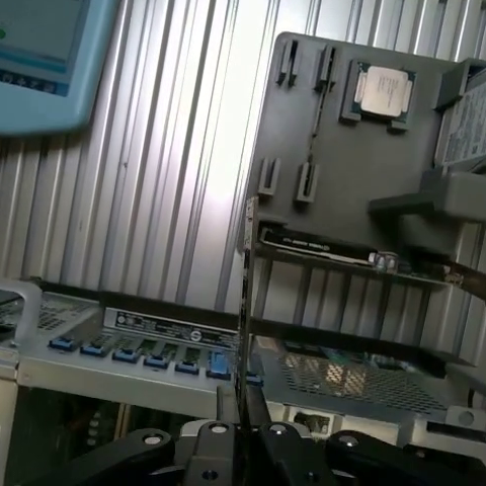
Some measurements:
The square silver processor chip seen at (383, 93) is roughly 2.0in across.
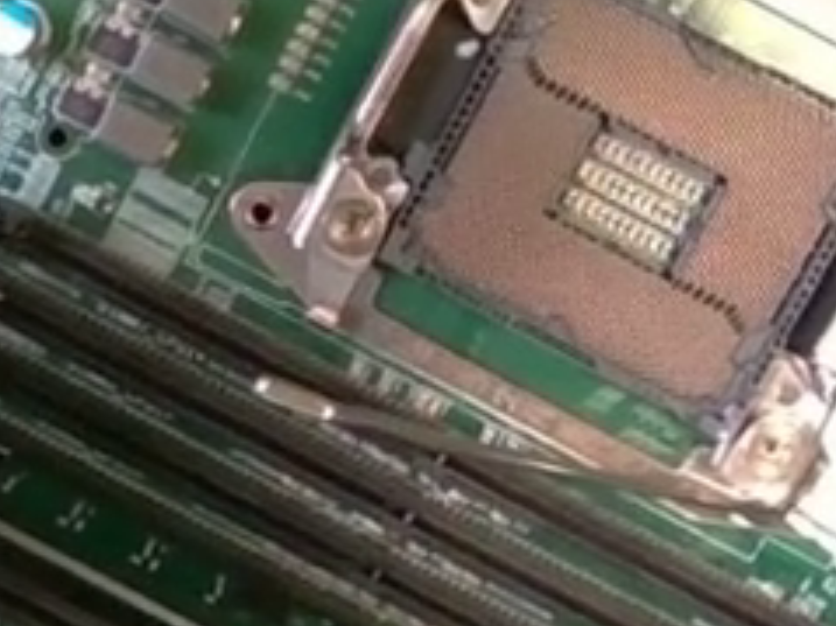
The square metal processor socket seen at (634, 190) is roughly 2.3in across.
